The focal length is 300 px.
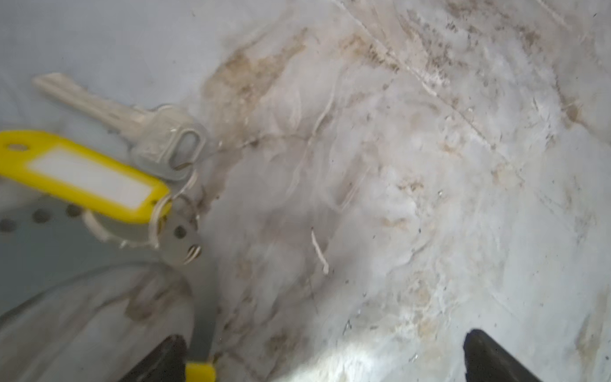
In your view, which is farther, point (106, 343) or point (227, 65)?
point (227, 65)

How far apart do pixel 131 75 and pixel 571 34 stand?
0.293m

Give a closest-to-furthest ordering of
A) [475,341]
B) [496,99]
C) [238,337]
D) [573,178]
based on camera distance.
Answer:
[475,341], [238,337], [496,99], [573,178]

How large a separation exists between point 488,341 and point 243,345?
8.3 cm

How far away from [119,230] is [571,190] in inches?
10.32

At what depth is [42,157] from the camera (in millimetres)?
92

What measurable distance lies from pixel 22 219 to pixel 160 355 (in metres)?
0.059

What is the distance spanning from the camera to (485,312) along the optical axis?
15.8cm

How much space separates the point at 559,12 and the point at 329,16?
19.7 cm

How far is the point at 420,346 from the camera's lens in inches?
5.57

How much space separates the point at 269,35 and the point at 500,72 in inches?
5.83

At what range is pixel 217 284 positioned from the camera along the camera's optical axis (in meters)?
0.113

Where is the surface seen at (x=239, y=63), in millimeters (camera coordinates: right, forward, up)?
(-27, 123, 49)

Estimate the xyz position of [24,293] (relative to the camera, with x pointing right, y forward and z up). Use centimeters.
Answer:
(-8.4, 9.5, -2.9)

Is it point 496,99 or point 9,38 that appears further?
point 496,99

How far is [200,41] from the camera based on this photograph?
0.119 meters

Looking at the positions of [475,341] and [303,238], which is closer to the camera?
[475,341]

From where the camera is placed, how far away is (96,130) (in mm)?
105

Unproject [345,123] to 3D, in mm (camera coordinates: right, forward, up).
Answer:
(19, 138, 30)

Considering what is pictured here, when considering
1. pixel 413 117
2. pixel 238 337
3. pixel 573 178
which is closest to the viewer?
pixel 238 337

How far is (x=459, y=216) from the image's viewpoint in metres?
0.157

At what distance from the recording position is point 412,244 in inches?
5.70

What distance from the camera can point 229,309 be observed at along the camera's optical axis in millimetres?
114
